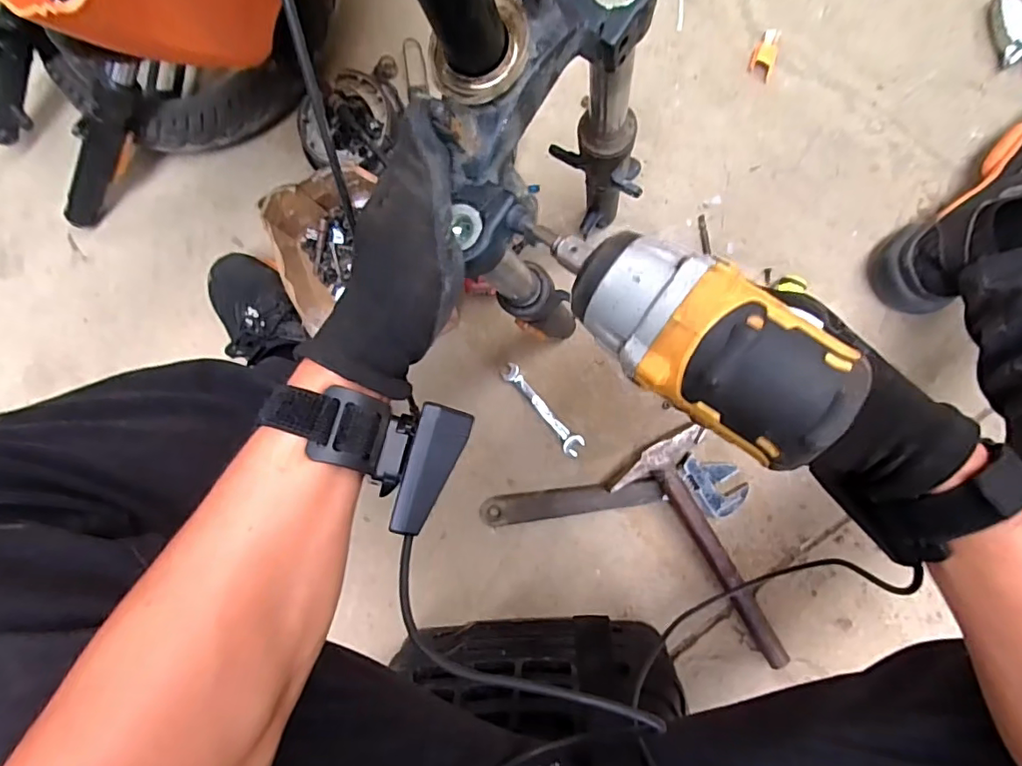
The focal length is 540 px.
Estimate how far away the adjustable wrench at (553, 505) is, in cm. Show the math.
Edges: (486, 500), (749, 491)
Physical span across the view ≈ 30.0 cm
Apparent span = √((749 − 486)² + (500 − 491)²) = 263 px
Depth = focal length × physical span ÷ apparent span = 540 × 30.0 ÷ 263 = 61.6 cm
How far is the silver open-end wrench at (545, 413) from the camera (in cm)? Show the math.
Edges: (504, 369), (579, 452)
Physical span across the view ≈ 13.1 cm
Apparent span = √((579 − 504)² + (452 − 369)²) = 112 px
Depth = focal length × physical span ÷ apparent span = 540 × 13.1 ÷ 112 = 63.2 cm
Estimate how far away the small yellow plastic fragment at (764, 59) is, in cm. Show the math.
Edges: (773, 28), (755, 72)
Physical span across the view ≈ 5.2 cm
Apparent span = √((773 − 755)² + (72 − 28)²) = 48 px
Depth = focal length × physical span ÷ apparent span = 540 × 5.2 ÷ 48 = 58.5 cm
